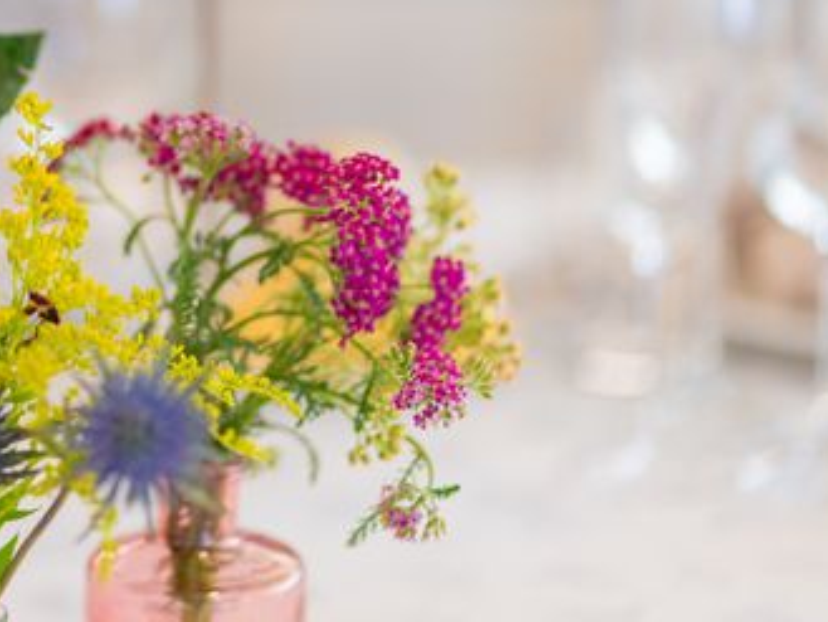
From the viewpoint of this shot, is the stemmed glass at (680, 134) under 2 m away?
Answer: Yes
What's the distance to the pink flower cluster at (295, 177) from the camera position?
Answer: Roughly 0.97 m.
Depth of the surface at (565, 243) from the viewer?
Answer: I'd estimate 1.45 m.
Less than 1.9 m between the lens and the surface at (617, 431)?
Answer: Yes
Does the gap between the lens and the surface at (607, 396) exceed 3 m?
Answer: No
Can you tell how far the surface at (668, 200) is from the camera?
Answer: About 1.28 m.
